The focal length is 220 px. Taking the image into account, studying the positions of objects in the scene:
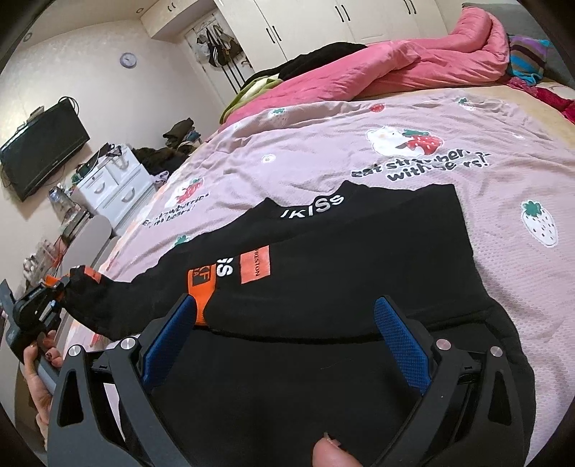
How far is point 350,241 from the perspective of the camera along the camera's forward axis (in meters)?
0.24

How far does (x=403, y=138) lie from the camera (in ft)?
1.17

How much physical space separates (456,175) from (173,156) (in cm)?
194.5

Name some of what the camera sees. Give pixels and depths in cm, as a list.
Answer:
- black sweatshirt [341, 284]: 20.2 cm
- pink strawberry bedspread [395, 162]: 31.7 cm
- pink duvet [395, 65]: 57.6 cm
- orange cuff [201, 291]: 26.7 cm

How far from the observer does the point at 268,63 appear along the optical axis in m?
1.94

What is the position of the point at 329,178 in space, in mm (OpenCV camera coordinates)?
(73, -97, 356)

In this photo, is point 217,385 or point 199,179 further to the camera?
point 199,179

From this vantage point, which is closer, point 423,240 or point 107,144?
point 423,240

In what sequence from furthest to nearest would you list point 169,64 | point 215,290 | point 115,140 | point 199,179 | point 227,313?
1. point 169,64
2. point 115,140
3. point 199,179
4. point 215,290
5. point 227,313

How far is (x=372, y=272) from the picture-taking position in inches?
7.81

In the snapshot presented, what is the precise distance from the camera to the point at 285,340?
0.18 metres

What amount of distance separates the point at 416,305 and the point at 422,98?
667mm

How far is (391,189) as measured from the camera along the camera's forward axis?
10.54 inches

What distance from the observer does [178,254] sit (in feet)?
1.12

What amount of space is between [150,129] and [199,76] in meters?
1.49

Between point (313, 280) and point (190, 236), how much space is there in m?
0.28

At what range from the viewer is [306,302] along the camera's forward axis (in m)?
0.20

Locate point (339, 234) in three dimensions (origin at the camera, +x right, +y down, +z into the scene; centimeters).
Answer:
(6.1, -0.1, 25.1)
